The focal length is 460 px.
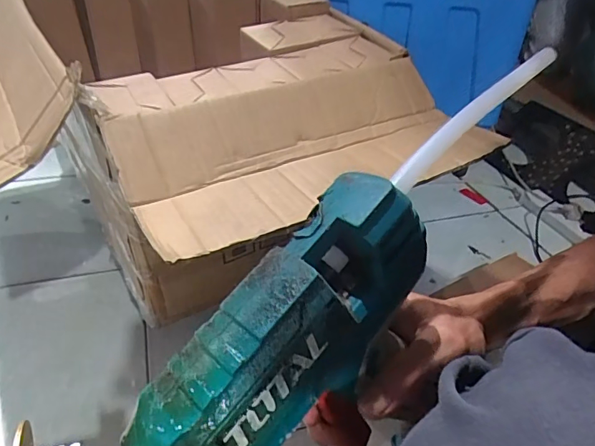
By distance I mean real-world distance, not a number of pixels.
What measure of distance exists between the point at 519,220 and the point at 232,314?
3.332ft

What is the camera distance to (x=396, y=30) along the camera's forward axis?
3.536 feet

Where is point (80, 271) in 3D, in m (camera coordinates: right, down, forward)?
(-0.400, 0.089, 0.851)

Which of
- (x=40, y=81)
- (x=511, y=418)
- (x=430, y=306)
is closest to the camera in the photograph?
(x=511, y=418)

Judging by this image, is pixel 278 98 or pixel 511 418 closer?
pixel 511 418

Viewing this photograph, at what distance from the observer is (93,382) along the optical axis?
66.4cm

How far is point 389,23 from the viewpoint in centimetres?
107.2

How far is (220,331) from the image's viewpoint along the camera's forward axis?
195mm

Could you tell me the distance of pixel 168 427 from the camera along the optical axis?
175 millimetres

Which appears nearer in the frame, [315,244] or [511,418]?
[511,418]

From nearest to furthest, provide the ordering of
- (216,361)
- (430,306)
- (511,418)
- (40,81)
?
(511,418), (216,361), (430,306), (40,81)

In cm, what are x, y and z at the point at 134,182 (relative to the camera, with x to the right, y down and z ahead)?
(-14.8, -3.7, 41.9)

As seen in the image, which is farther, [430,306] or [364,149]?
[364,149]

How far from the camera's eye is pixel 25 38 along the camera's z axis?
54.2 cm

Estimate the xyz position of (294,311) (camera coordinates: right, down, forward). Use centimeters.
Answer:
(-0.1, 3.6, 18.9)

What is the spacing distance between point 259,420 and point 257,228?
208 mm

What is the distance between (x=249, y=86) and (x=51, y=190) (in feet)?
2.42

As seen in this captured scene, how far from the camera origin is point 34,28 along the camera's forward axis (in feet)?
1.75

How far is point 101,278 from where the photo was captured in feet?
2.72

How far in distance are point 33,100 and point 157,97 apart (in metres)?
0.12

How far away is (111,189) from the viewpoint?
516mm

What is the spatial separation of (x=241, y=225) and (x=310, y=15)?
0.45 m

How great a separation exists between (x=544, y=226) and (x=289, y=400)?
97.0 centimetres
